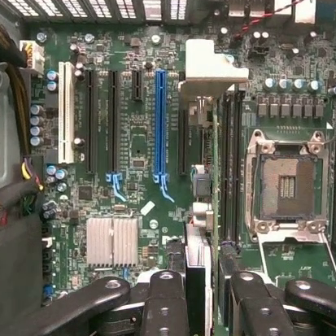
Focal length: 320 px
depth of the green motherboard at (133, 155)
[1] 20 centimeters
[2] 40 centimeters
[3] 29 centimeters
3
what is distance between the green motherboard at (133, 155) and the open CPU socket at (285, 184)
[1] 42 centimeters
[2] 14 centimeters
[3] 24 centimeters
[4] 74 centimeters
2
Am I right that the open CPU socket at (285, 184) is wider than 4 centimeters?
[1] Yes
[2] No
1
